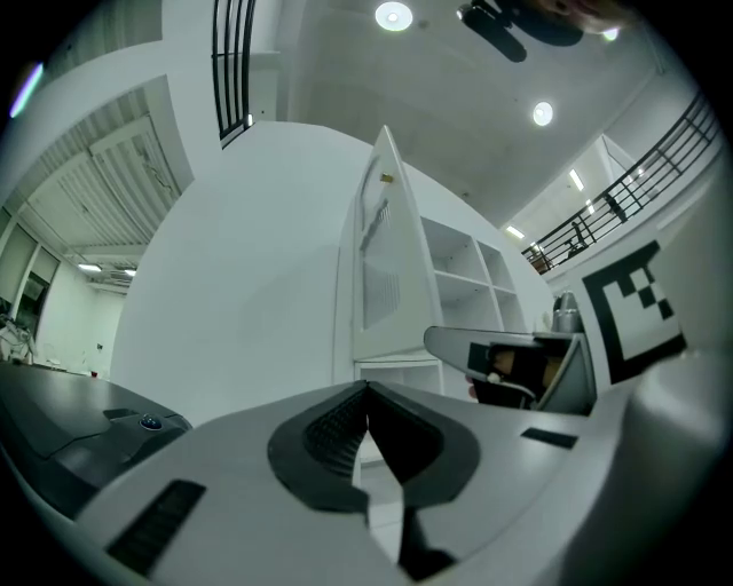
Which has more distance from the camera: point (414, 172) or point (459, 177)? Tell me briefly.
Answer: Point (459, 177) sits farther back.
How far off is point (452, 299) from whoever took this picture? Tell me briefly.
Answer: The depth is 0.88 meters.
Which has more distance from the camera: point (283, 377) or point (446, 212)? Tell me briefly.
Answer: Farther: point (446, 212)
